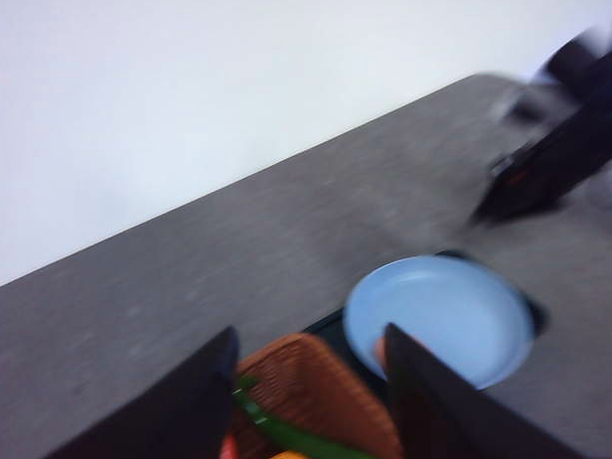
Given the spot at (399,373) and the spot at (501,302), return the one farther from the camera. the spot at (501,302)
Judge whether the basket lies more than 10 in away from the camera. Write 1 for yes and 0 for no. 1
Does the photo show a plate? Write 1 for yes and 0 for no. 1
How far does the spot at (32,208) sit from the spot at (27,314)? 6.3 in
